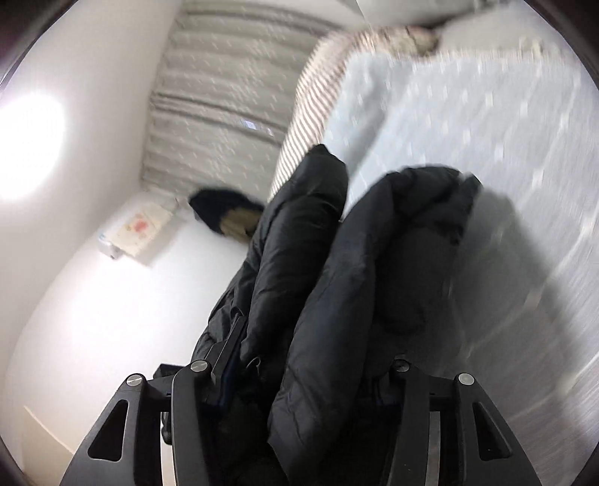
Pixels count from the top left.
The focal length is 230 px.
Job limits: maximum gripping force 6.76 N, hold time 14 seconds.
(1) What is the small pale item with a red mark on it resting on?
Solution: It is resting on the white floor.
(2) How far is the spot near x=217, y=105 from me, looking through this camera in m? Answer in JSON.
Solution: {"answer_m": 1.87}
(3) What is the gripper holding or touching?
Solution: It is holding a puffy black garment that looks like a jacket.
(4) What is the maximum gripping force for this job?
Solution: 6.76 N
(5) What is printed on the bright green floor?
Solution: The floor is not bright green; it is white and looks plain.
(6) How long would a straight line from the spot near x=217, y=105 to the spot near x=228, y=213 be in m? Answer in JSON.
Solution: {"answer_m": 1.21}
